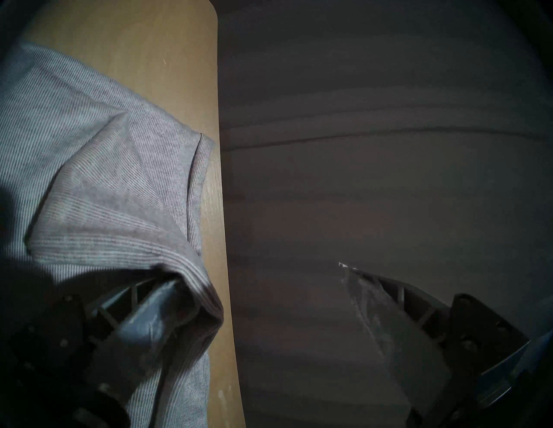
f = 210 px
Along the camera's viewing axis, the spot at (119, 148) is 121 millimetres out.
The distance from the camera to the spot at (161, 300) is 80 millimetres.
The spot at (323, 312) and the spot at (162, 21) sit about 837 millimetres from each other.
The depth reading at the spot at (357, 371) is 701 millimetres.
